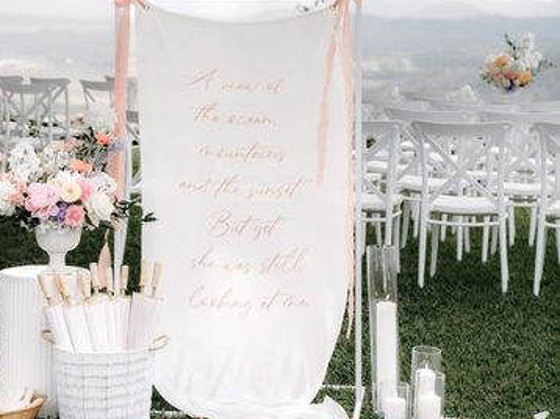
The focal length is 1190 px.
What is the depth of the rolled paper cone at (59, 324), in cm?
387.1
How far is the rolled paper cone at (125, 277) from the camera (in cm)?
402.1
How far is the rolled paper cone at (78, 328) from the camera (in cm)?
388.5
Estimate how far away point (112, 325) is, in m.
3.967
